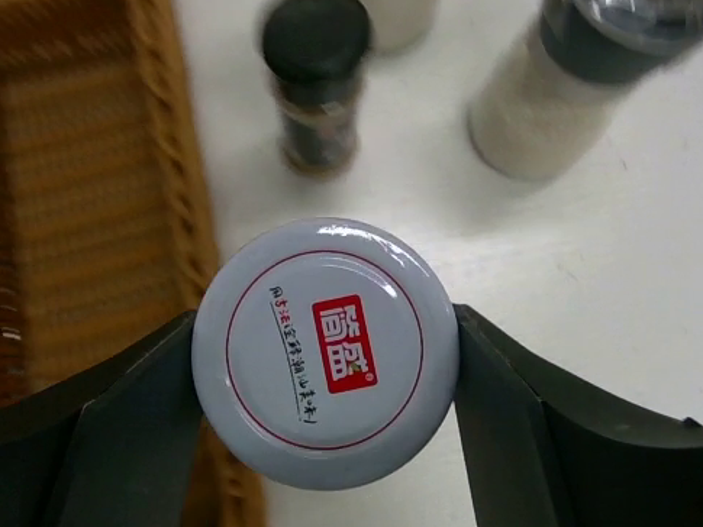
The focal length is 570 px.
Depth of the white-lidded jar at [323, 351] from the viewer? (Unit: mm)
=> That's 129 mm.
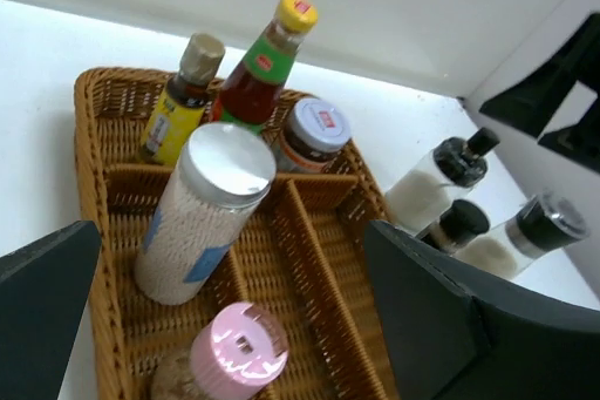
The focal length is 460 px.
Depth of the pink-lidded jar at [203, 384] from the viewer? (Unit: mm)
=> That's 253 mm.
